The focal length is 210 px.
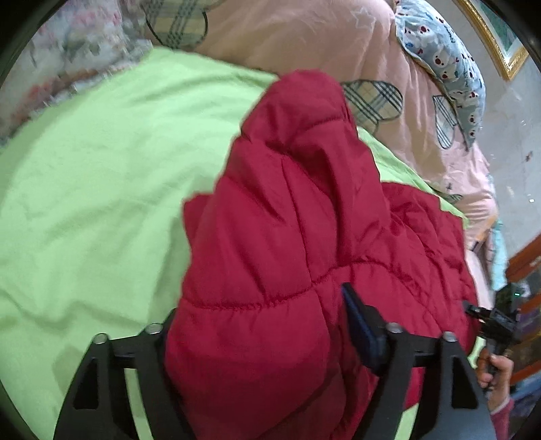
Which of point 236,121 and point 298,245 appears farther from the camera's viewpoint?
point 236,121

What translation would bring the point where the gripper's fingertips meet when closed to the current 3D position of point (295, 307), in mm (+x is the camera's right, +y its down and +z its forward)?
(12, 5, -30)

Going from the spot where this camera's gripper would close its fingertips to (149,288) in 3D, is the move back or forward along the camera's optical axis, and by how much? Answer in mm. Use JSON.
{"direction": "forward", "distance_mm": 26}

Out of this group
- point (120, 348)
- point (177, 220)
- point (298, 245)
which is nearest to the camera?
point (120, 348)

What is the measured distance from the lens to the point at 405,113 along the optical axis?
40.8 centimetres

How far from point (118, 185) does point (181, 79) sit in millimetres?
222

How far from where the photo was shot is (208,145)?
0.869 feet

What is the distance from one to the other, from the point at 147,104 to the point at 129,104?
0.030 metres

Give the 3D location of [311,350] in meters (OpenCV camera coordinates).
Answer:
(0.020, 0.062, 0.093)

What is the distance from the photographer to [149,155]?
0.217 m

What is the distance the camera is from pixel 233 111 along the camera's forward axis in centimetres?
29.3

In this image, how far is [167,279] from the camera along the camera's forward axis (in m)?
0.169

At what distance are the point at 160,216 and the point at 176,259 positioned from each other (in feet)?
0.162

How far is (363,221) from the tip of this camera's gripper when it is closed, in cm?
7.6

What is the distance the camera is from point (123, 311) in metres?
0.134

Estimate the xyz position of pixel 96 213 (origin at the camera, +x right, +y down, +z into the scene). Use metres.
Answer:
(-0.177, -0.016, 0.157)

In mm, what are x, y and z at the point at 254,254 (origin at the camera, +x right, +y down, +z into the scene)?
(-8, 12, 97)

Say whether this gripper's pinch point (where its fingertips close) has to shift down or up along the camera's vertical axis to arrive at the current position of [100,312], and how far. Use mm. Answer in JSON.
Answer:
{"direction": "down", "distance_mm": 35}

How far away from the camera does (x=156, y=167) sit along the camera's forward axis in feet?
0.711

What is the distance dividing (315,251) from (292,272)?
2.0cm

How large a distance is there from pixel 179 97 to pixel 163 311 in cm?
30.8

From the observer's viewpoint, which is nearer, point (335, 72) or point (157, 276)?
point (157, 276)

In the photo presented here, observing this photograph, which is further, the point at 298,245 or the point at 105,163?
the point at 105,163

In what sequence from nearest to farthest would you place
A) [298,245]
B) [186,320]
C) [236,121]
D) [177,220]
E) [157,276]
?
[186,320] → [298,245] → [157,276] → [177,220] → [236,121]

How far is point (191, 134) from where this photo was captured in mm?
261

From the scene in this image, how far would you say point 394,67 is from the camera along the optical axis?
0.312 metres

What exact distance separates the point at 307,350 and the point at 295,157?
107 millimetres
